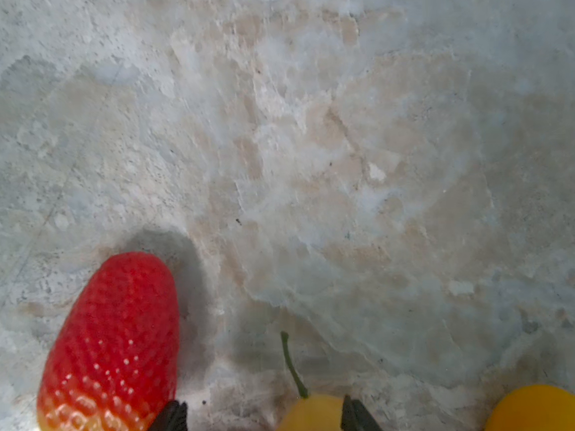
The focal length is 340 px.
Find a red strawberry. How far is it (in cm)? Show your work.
Position in the image: (110, 376)
Endpoints: (60, 331), (174, 393)
Size in the image = √((174 − 60)² + (393 − 331)²) = 130 px
Physical size ≈ 3.8 cm
Distance = focal length × physical size / size in the image = 340 × 3.8 / 130 = 9.9 cm
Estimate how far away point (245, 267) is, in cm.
12.8
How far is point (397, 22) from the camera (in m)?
0.138
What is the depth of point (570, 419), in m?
0.109
